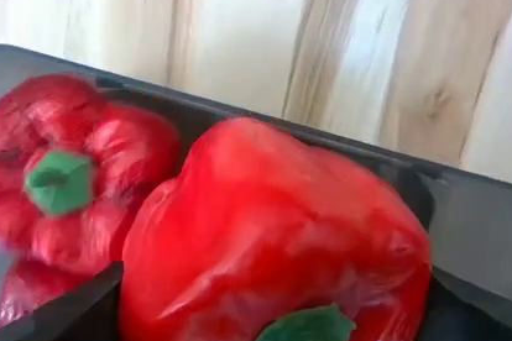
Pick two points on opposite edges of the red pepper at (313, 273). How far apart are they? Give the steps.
Real size ≈ 6.7 cm
Endpoints: (125, 273), (429, 273)
Apparent size = 429 − 125 = 304 px
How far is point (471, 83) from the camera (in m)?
0.179
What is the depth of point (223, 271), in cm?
7.4
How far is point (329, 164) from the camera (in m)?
0.091
